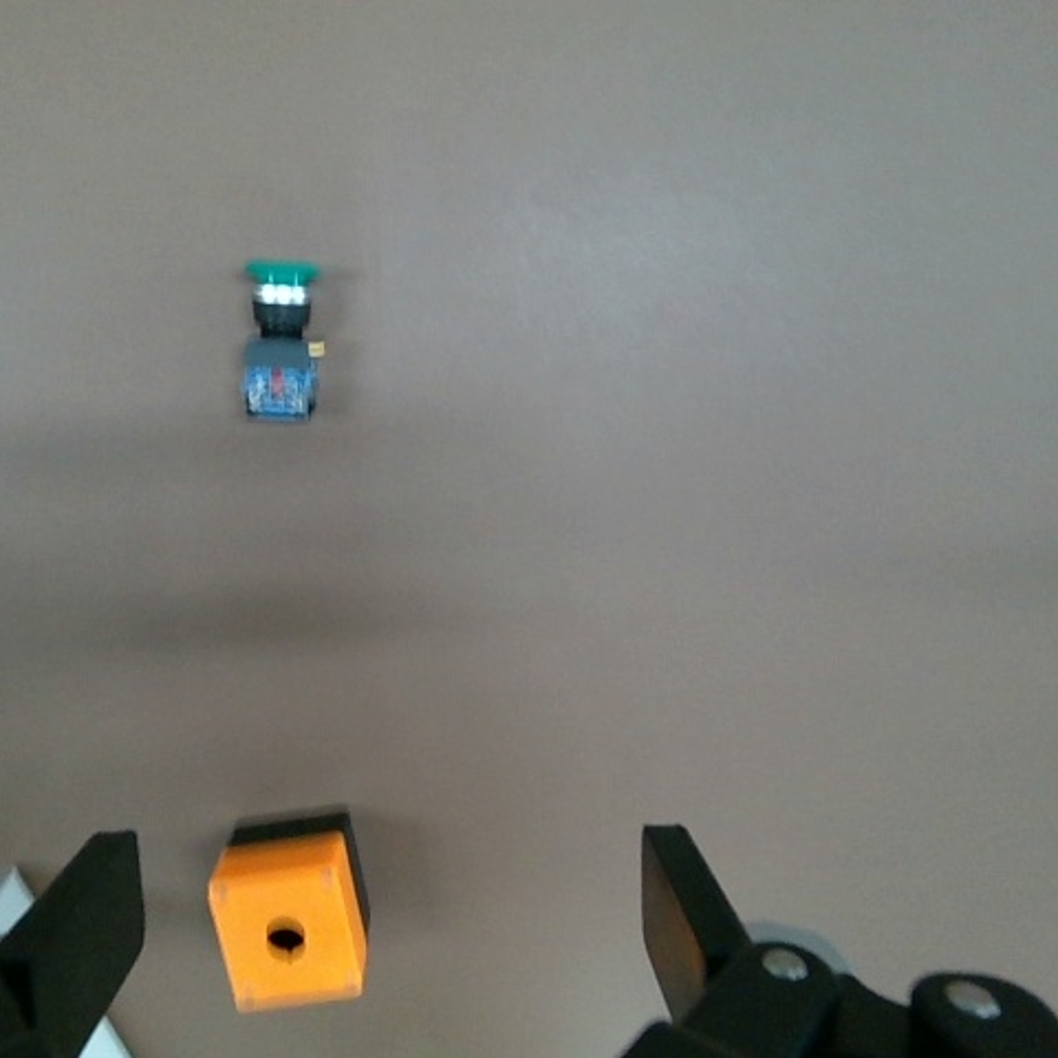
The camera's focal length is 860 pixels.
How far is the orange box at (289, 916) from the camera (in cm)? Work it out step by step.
True size ~ 9.2 cm
Endpoints: (277, 838), (303, 1004)
Size in pixels = sqrt((303 - 277)**2 + (1004 - 838)**2) = 168 px
Depth = focal length * true size / size in pixels = 860 * 9.2 / 168 = 47.1 cm
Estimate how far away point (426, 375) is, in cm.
46.1
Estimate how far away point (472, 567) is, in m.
0.486
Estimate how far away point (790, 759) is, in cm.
51.2
